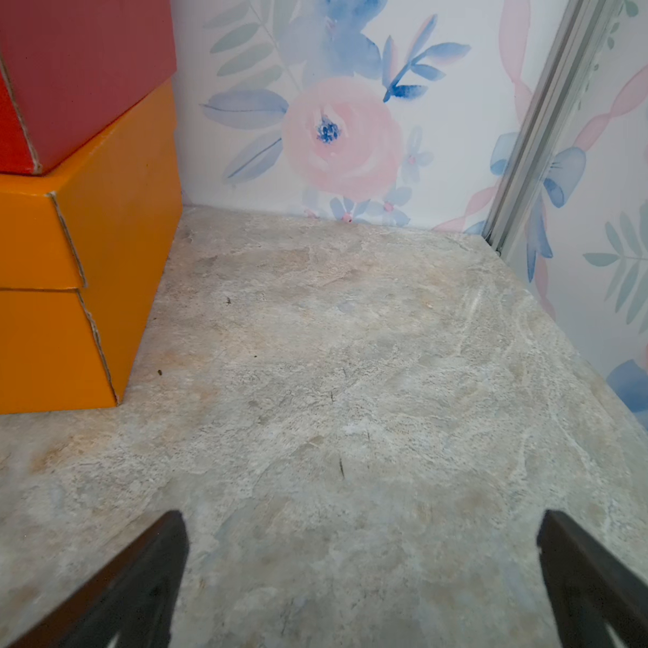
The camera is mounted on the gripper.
I want to touch the bottom orange box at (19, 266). How should I move, in my own frame?
a. right by 143 mm / up by 42 mm / forward by 77 mm
b. right by 143 mm / down by 42 mm / forward by 77 mm
c. left by 143 mm / down by 42 mm / forward by 77 mm
d. left by 143 mm / up by 42 mm / forward by 77 mm
d
what's the forward distance to the red shoebox from the fingertips along the approach axis
a. 135 mm
b. 76 mm
b
vertical offset, wrist-cam image, gripper line to the red shoebox
a. up by 102 mm
b. down by 102 mm
a
What lateral offset separates the red shoebox from the gripper's fingertips?
a. right by 122 mm
b. left by 122 mm
b
